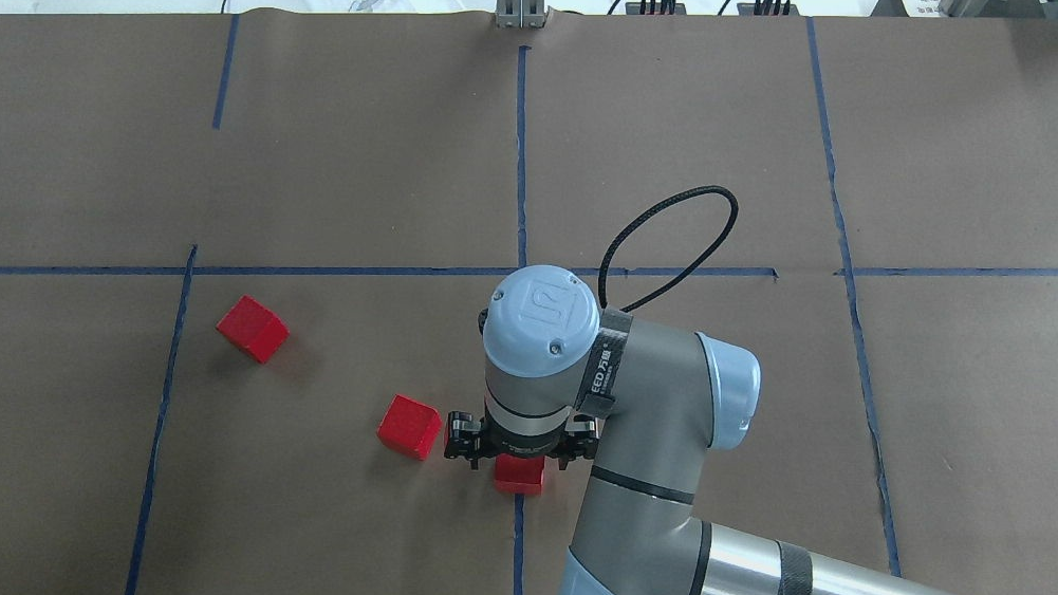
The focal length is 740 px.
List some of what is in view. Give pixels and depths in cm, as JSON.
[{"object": "aluminium frame post", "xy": [518, 3], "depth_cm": 99.2}]
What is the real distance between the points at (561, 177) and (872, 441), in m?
0.486
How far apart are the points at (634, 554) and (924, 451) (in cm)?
49.3
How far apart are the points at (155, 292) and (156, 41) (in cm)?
38.8
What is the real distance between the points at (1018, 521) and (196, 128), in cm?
109.0
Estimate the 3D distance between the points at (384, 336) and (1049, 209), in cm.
84.4
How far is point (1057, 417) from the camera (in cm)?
83.4
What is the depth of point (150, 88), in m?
0.990
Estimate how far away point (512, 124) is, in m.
0.974
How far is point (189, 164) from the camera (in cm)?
94.4
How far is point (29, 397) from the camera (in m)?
0.830
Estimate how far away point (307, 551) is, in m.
0.780
